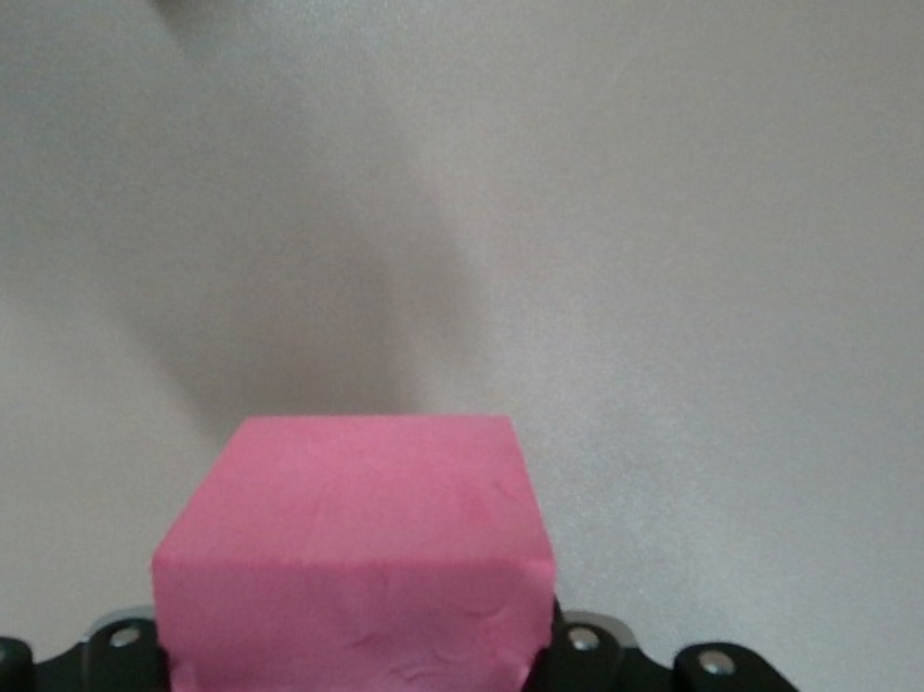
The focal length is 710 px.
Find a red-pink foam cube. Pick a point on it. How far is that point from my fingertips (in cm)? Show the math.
Where the fingertips would meet: at (372, 596), depth ≈ 16.4 cm
Red-pink foam cube: at (351, 576), depth ≈ 10.3 cm
Forward = object depth - fingertip depth = 10.3 - 16.4 = -6.1 cm
Right of the fingertips ≈ 0.1 cm
Down from the fingertips ≈ -2.6 cm
Distance = √(forward² + right² + down²) = √((-6.1)² + 0.1² + (-2.6)²) = 6.6 cm
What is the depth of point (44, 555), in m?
0.235
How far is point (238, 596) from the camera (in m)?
0.105
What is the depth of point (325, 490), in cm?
12.6
